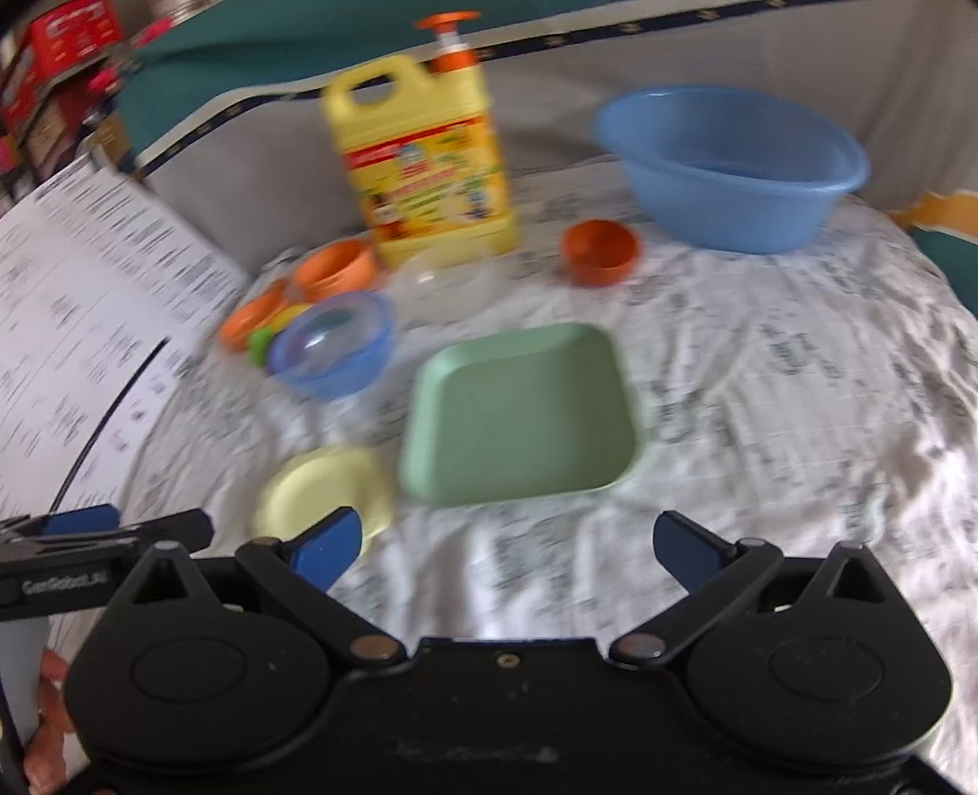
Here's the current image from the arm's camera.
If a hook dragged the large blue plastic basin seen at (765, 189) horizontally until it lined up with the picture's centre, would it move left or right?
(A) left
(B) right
(A)

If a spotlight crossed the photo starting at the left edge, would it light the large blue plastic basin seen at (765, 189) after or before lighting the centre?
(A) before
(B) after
(B)

